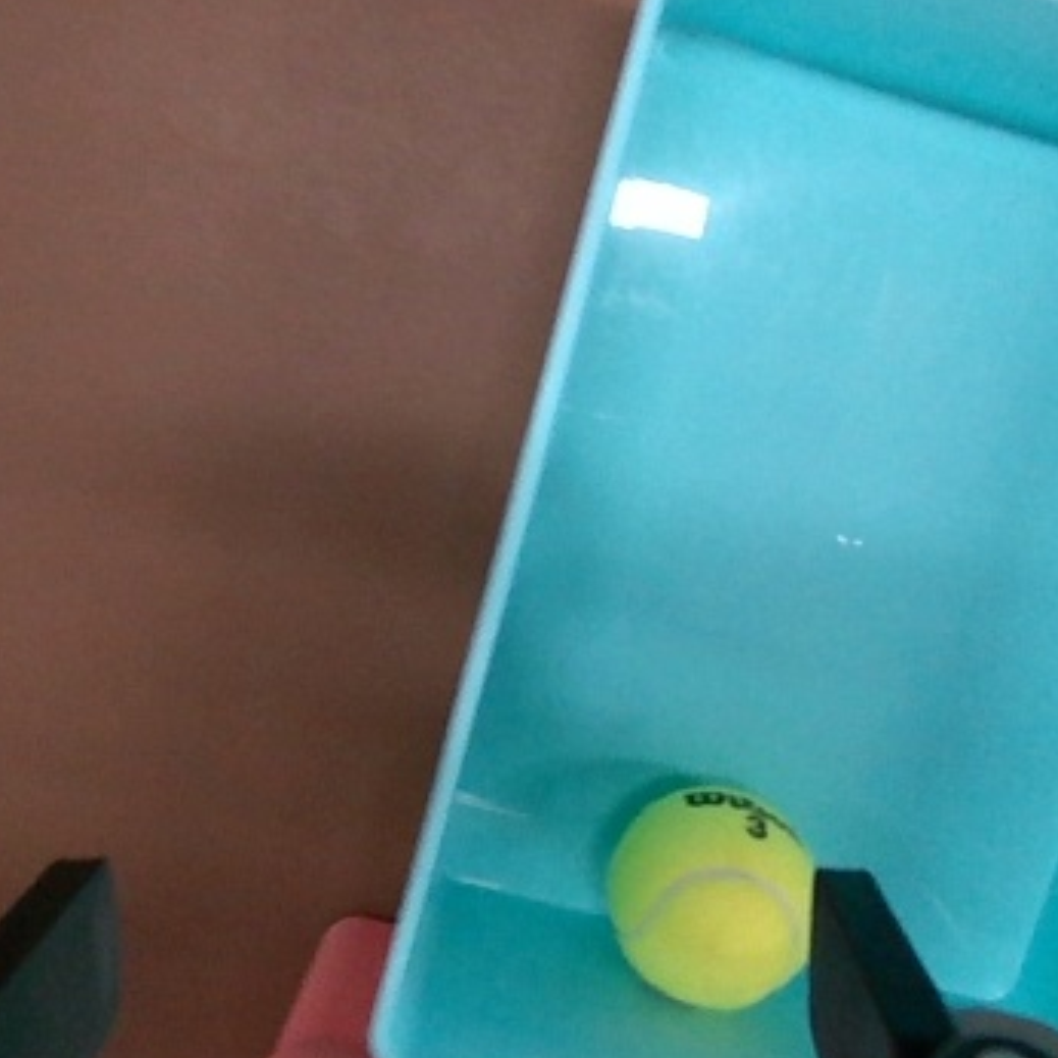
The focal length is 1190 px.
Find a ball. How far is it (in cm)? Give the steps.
Location: (704, 897)
Opposite edges: (699, 1006), (715, 789)
Apparent size = sqrt((715 - 699)^2 + (1006 - 789)^2) = 218 px
Real size: about 6.7 cm
Depth = focal length * real size / apparent size = 1190 * 6.7 / 218 = 36.6 cm
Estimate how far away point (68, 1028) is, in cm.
13.5
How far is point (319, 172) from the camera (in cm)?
37.8
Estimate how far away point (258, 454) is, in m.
0.388
